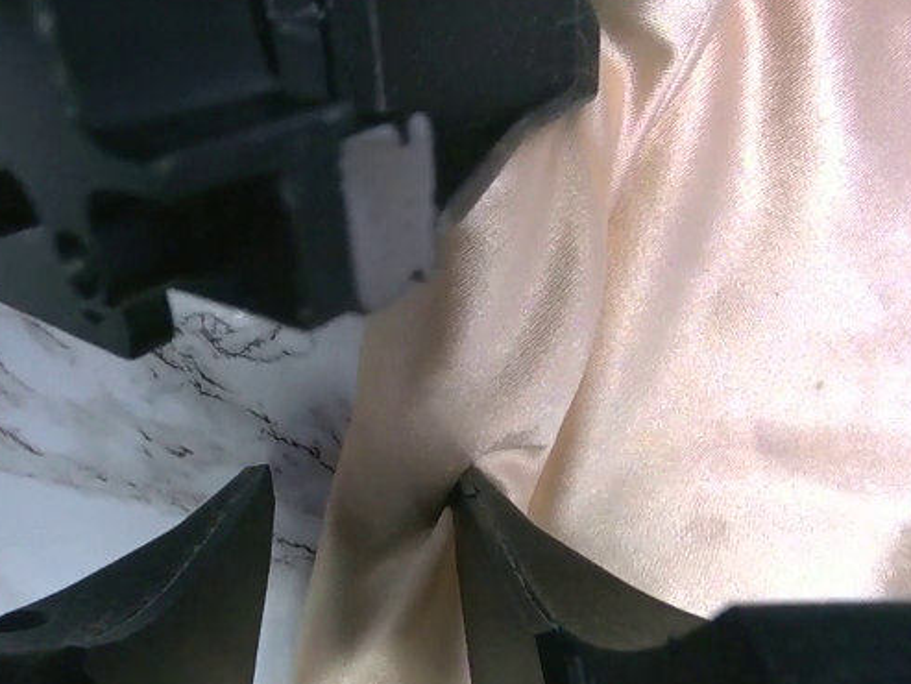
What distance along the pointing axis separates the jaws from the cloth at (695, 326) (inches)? 0.9
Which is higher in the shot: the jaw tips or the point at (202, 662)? the jaw tips
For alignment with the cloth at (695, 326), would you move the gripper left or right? right
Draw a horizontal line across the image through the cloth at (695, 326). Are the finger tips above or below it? below
